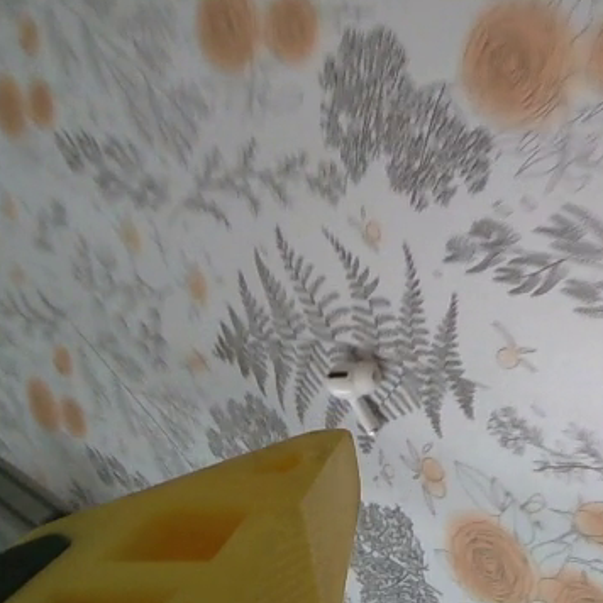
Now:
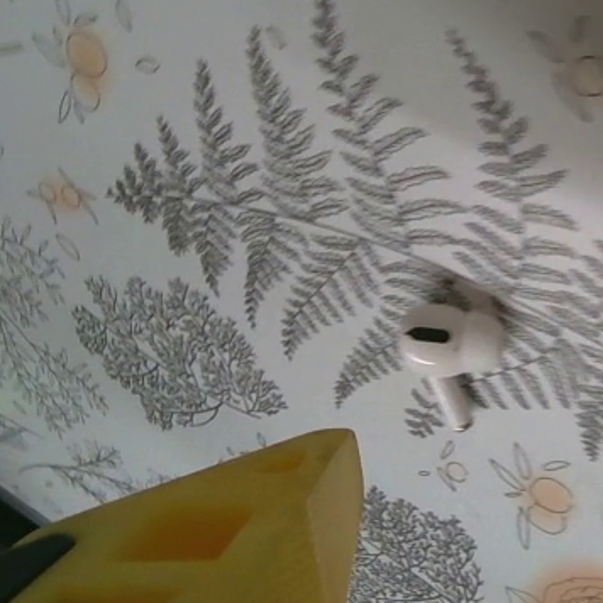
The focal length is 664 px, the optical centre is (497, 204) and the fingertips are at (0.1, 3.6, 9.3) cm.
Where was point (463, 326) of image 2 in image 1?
[354, 367]
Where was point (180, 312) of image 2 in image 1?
[252, 414]
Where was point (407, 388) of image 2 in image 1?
[354, 422]
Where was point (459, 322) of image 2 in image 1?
[353, 366]
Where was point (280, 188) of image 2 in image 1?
[279, 325]
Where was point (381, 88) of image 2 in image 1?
[305, 261]
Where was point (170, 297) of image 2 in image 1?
[246, 406]
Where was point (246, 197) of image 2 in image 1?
[267, 334]
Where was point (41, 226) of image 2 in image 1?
[188, 384]
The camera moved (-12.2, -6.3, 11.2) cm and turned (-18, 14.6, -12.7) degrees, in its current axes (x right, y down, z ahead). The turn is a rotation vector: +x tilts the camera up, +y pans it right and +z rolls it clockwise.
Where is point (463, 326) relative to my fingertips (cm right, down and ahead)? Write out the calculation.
Match in image 1: (354, 367)
Lens distortion: small
Without the rotation = (354, 367) rotated by (18, -14.6, 12.7) degrees = (155, 103)
Parallax in x = 155 − 463 = -308 px
Pixels from centre = 155 − 497 = -342 px
Depth = (focal length × move right − pixels from centre × move ahead) / parallax = (664 × (-12.2) − (-342) × 11.2) / (-308) = (-8100.8 − (-3830.4)) / (-308) = -4270.4 / (-308) = 13.9 cm
Right of the camera = (x − centre x) × depth / focal length = (463 − 497) × 13.9 / 664 = -0.7 cm
Down from the camera = (y − centre y) × depth / focal length = (326 − 204) × 13.9 / 664 = 2.6 cm
Offset = (right, down, depth) − fingertips = (-0.7, 2.6, 13.9) − (0.1, 3.6, 9.3) = (-0.8, -1.0, 4.6) cm
Is that point where the fingertips would close? no
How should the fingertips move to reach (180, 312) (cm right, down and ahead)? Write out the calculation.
Match in image 1: (252, 414)
Lens distortion: small
Without the rotation = (252, 414) rotated by (18, -14.6, 12.7) degrees = (27, 129)
Parallax in y = 129 − 312 = -183 px
Pixels from centre = 129 − 204 = -75 px
Depth = (focal length × move down − pixels from centre × move ahead) / parallax = (664 × (-6.3) − (-75) × 11.2) / (-183) = (-4183.2 − (-840)) / (-183) = -3343.2 / (-183) = 18.3 cm
Right of the camera = (x − centre x) × depth / focal length = (180 − 497) × 18.3 / 664 = -8.7 cm
Down from the camera = (y − centre y) × depth / focal length = (312 − 204) × 18.3 / 664 = 3.0 cm
Offset = (right, down, depth) − fingertips = (-8.7, 3.0, 18.3) − (0.1, 3.6, 9.3) = (-8.8, -0.6, 9.0) cm
Is that point where the fingertips would close? no
